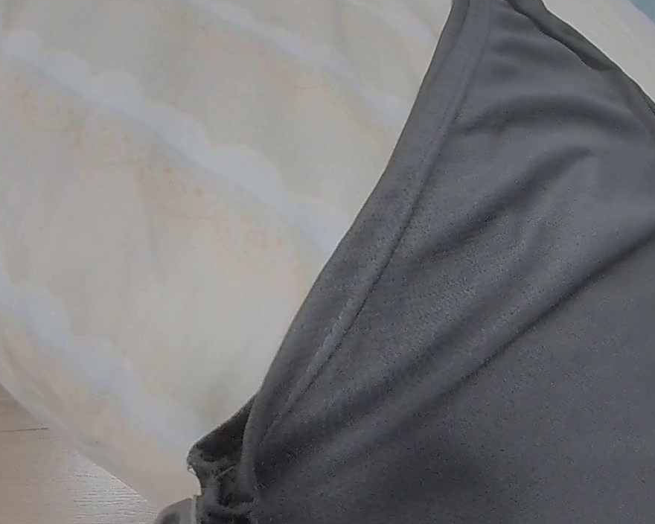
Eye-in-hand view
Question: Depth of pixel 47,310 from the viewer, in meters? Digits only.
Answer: 0.087

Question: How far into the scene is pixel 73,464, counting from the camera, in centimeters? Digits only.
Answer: 36.3

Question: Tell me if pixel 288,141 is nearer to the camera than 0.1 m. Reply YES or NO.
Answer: NO.

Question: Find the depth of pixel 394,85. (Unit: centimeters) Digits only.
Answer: 17.4

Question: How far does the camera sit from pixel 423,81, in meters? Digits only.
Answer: 0.186

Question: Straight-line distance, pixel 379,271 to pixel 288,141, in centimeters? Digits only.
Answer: 5.4

